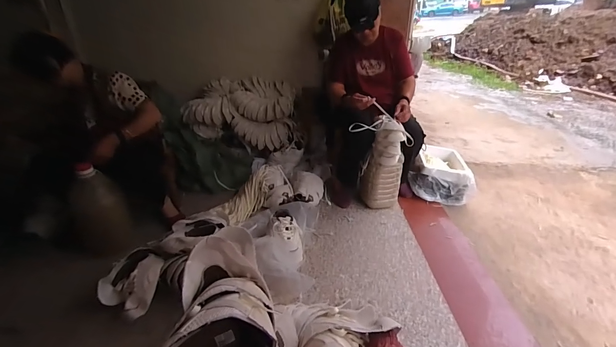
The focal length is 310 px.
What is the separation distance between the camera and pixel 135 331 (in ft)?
3.22

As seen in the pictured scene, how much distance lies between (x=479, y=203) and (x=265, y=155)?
4.037 feet

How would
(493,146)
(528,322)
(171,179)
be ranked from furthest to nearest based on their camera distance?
(493,146), (171,179), (528,322)

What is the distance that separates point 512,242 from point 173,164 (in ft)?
5.42

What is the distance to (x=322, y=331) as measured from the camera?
21.88 inches

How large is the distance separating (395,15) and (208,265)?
6.849 feet

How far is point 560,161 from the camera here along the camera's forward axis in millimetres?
2216

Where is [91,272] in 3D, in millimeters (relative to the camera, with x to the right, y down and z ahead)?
(-772, 353, 1101)

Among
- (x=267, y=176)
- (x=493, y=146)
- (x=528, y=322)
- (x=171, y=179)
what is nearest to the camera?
(x=528, y=322)

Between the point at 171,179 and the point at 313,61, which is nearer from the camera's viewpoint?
the point at 171,179

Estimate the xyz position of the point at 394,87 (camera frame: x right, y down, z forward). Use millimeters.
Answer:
(444, -439, 1580)

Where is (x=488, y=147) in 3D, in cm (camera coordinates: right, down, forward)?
(138.9, -20.3, 238.1)

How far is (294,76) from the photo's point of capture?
7.596ft

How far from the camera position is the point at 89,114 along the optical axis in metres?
1.20

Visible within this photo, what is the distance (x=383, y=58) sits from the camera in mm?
1560

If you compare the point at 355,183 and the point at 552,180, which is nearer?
the point at 355,183

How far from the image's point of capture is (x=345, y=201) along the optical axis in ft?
5.23

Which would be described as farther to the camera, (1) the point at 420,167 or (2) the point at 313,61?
(2) the point at 313,61

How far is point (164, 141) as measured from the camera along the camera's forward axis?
4.990 feet

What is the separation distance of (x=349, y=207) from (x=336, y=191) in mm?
115

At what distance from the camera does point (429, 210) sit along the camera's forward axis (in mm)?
1520

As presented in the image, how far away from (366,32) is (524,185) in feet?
4.32

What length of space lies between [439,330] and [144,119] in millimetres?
1331
